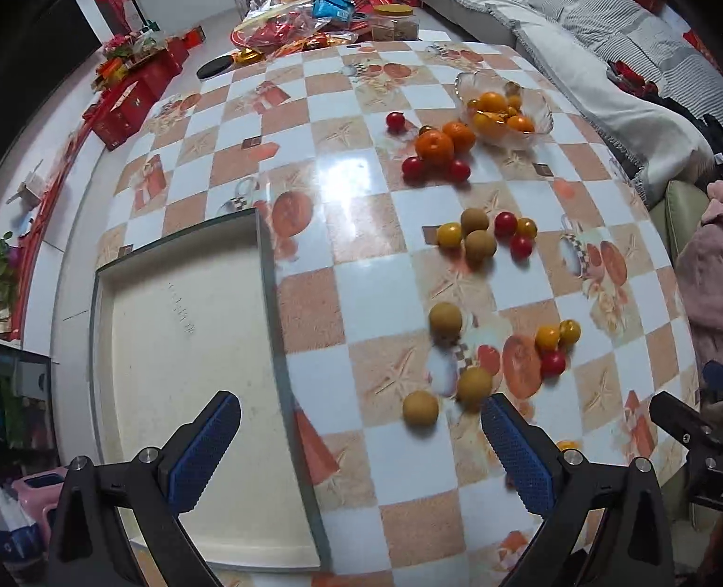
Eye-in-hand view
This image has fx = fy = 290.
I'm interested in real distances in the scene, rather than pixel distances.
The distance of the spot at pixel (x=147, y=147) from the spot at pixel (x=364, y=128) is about 34 centimeters.
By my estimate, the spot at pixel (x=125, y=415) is 20 centimeters from the camera.
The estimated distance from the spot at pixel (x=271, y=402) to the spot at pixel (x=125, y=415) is 17 centimeters.
